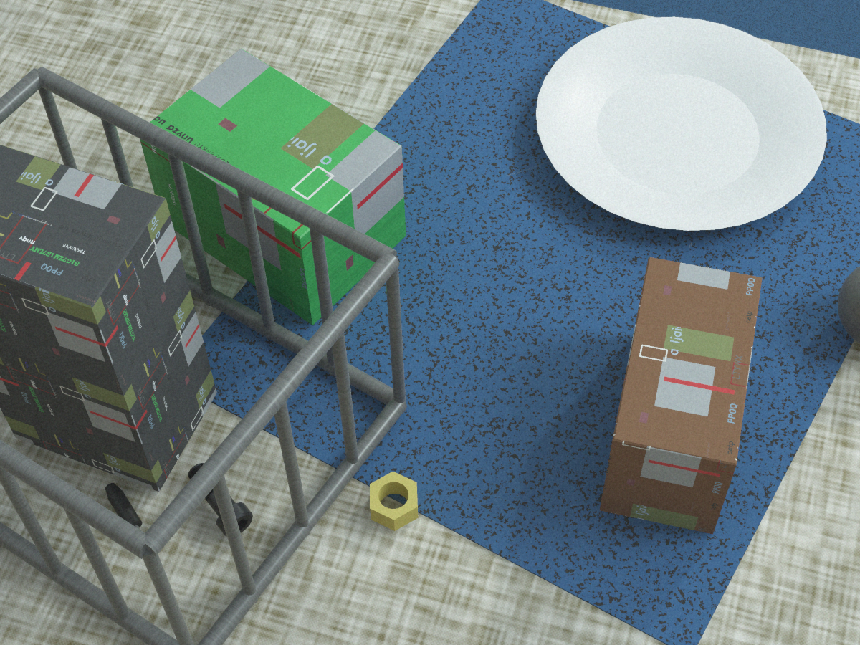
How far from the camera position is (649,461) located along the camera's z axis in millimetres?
712

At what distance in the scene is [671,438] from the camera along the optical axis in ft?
2.31

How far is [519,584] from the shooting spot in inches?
29.34

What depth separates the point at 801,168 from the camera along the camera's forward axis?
0.89 m

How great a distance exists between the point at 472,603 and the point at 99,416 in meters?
0.22

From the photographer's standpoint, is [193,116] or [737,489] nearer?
[737,489]

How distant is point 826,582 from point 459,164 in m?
0.35

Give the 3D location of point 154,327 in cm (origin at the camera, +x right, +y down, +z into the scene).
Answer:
(-13.8, 0.3, 70.4)

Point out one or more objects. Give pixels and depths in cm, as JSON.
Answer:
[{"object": "plug", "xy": [122, 505], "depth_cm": 76.4}, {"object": "nut", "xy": [390, 487], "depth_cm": 76.9}]

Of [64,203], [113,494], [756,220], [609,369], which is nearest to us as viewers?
[64,203]

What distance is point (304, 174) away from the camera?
79.7 cm

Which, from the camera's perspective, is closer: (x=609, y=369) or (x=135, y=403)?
(x=135, y=403)

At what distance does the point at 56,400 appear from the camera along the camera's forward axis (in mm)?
732

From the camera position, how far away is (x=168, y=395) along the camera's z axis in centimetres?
74.7

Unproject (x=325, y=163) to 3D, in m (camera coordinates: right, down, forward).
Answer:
(-0.060, -0.091, 0.801)

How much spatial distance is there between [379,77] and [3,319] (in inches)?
14.46

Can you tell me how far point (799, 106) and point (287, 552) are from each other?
0.45 m

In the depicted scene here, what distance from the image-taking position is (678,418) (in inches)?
27.97
